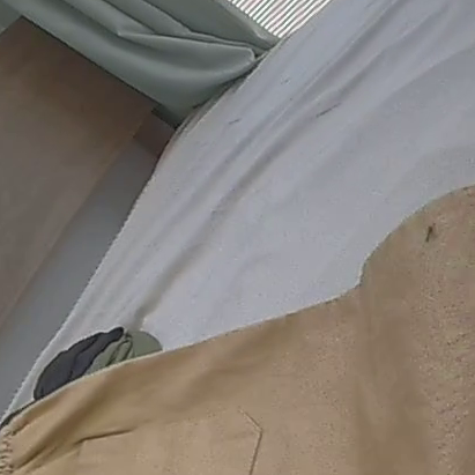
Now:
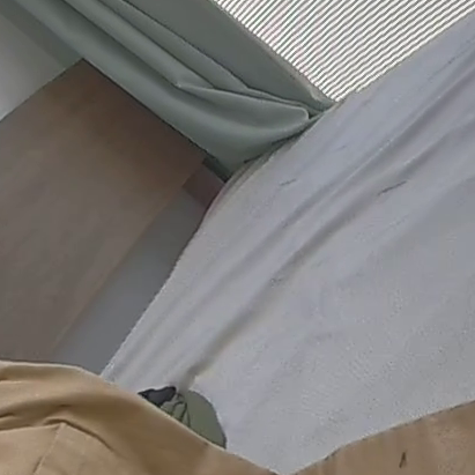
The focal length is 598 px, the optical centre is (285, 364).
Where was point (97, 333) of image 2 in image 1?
[53, 289]
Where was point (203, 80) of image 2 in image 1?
[147, 28]
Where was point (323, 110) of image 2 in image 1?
[268, 48]
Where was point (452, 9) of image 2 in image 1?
out of view
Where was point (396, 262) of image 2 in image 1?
[331, 178]
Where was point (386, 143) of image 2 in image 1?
[327, 70]
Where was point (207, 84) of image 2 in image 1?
[151, 32]
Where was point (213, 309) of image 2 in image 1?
[161, 250]
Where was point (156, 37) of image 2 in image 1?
out of view
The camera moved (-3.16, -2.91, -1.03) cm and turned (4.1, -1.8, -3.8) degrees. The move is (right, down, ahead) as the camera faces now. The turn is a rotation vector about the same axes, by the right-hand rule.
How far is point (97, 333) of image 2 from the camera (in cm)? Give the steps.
Same point in image 1: (53, 289)
Lens distortion: too large to triangulate
Estimated depth ≈ 114.3 cm
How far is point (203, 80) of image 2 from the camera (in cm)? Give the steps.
Same point in image 1: (147, 28)
Lens distortion: too large to triangulate
Estimated depth ≈ 121.6 cm
